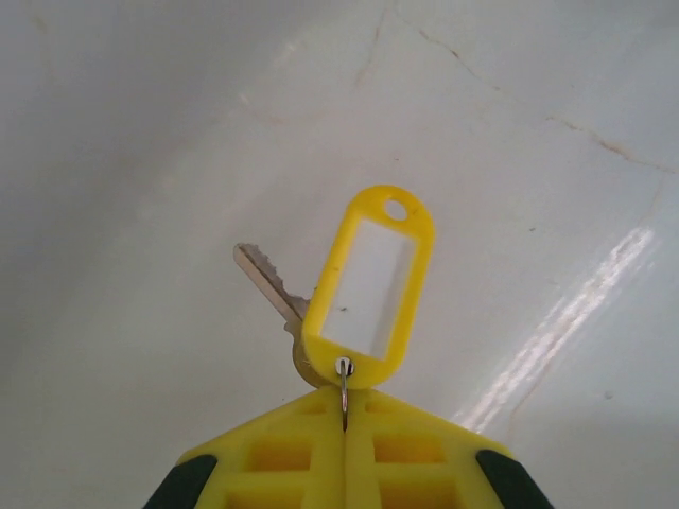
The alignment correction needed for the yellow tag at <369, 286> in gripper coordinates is 0.005 m to the right and 0.028 m up.
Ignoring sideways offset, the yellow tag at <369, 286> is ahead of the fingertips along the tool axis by 0.007 m.
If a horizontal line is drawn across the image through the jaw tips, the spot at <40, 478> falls below it.
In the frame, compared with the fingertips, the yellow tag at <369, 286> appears higher.
